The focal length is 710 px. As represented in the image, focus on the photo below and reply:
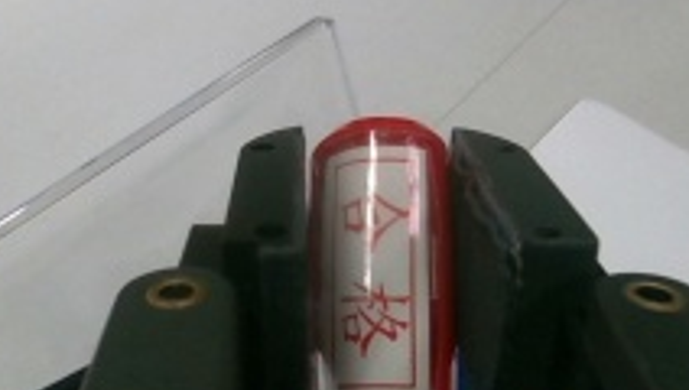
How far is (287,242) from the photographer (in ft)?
0.281

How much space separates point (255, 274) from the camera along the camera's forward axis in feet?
0.276

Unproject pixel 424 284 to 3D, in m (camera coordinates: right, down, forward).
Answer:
(0.012, 0.013, 0.103)

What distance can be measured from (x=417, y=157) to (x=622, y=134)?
0.227 metres

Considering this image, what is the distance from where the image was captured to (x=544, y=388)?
0.088 metres

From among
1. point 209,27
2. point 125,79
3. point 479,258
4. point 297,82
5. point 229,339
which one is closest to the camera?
point 229,339

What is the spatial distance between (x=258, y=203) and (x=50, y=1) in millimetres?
308

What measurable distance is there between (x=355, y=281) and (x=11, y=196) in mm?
222

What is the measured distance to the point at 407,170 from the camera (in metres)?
0.108

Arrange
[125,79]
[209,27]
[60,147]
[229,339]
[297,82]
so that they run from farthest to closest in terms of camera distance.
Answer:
[209,27] → [125,79] → [60,147] → [297,82] → [229,339]

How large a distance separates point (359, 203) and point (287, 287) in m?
0.025

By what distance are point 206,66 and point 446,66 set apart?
0.110m

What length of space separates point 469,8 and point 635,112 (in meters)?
0.096

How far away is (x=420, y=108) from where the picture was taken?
1.036 feet

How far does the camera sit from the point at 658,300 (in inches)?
3.18

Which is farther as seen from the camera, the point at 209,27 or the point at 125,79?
the point at 209,27

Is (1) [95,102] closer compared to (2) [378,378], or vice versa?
(2) [378,378]

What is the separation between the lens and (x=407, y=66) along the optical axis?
33.2cm

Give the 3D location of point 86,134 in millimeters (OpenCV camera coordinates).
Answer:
(-110, -25, 301)

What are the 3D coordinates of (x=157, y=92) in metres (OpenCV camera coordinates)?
(-0.083, -0.045, 0.317)

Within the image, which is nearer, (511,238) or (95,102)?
(511,238)

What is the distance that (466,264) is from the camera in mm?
102

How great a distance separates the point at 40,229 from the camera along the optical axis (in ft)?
0.599
